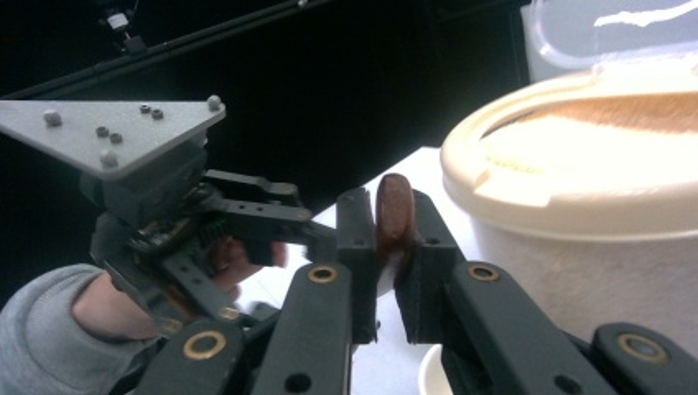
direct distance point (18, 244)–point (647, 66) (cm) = 123.6
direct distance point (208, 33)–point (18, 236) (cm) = 72.2
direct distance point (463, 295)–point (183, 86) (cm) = 113.0
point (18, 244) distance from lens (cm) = 89.2
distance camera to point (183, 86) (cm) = 102.4
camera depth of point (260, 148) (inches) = 47.2
